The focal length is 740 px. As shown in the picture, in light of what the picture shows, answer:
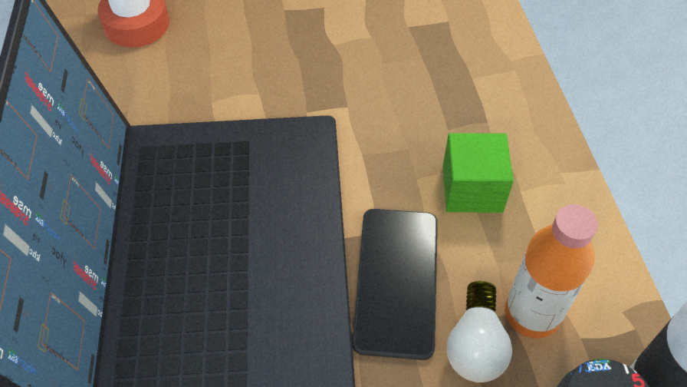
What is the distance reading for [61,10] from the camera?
2.920 feet

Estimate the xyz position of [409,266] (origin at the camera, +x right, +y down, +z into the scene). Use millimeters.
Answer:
(61, 68, 685)

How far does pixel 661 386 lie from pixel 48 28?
1.867 feet

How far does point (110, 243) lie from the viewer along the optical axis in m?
0.684

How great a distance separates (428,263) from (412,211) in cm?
5.9

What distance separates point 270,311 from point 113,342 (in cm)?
13.7

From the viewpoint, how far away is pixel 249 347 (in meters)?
0.638

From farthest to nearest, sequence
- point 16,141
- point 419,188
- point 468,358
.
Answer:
point 419,188
point 468,358
point 16,141

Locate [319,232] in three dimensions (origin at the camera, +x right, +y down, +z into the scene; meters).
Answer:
(-0.023, 0.037, 0.702)

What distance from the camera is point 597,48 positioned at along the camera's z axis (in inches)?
82.97

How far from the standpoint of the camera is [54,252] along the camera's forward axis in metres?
0.583

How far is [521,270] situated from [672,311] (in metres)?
1.220

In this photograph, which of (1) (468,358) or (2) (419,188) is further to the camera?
(2) (419,188)

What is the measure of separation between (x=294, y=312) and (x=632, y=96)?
63.98 inches

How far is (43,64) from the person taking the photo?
0.613 metres

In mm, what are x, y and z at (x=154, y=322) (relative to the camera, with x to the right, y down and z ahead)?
(-165, 113, 650)

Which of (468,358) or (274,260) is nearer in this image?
(468,358)

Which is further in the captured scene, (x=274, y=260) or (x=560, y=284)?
(x=274, y=260)

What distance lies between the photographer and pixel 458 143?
0.704m

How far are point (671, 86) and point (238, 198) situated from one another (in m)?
1.668

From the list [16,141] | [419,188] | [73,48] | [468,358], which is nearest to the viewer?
[16,141]

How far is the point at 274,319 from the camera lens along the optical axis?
0.653 metres

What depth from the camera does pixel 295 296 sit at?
2.180 feet
